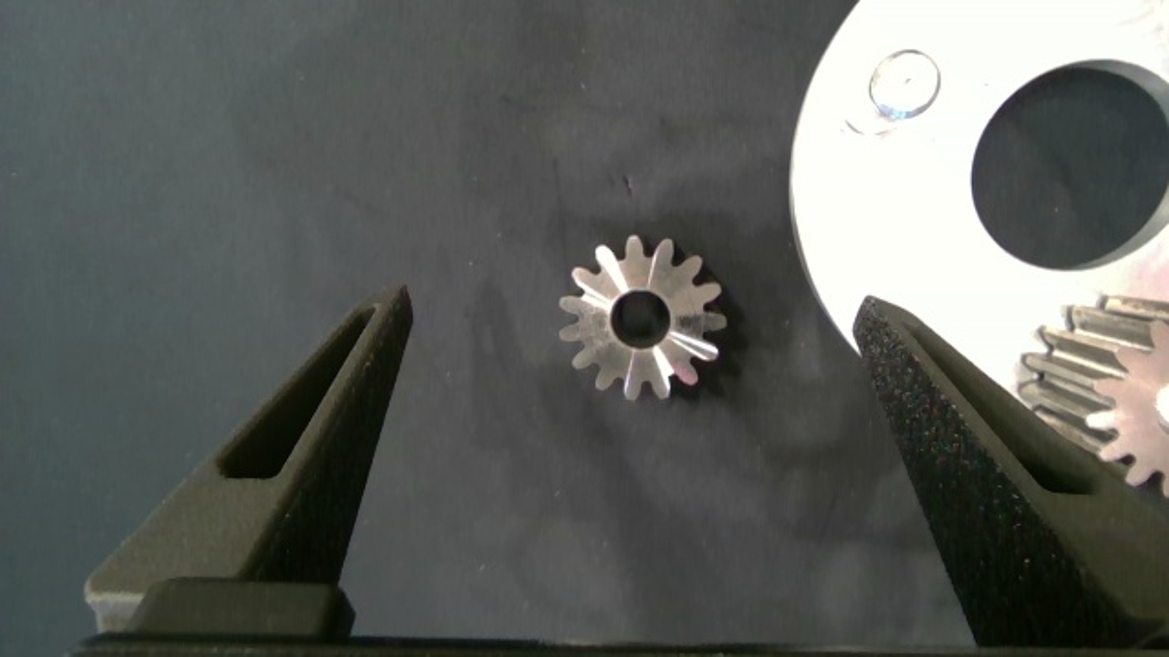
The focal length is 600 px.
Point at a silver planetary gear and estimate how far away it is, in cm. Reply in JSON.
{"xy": [1098, 389], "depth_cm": 13.9}
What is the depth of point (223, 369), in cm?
19.5
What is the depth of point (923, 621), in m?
0.180
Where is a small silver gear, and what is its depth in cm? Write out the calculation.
Location: (640, 281)
Edge pixels: (575, 314), (726, 322)
Size in the image = sqrt((726 - 575)**2 + (322 - 314)**2) = 151 px
Actual size ~ 4.0 cm
Depth = focal length * actual size / size in the image = 600 * 4.0 / 151 = 15.9 cm
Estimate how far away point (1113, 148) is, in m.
0.150
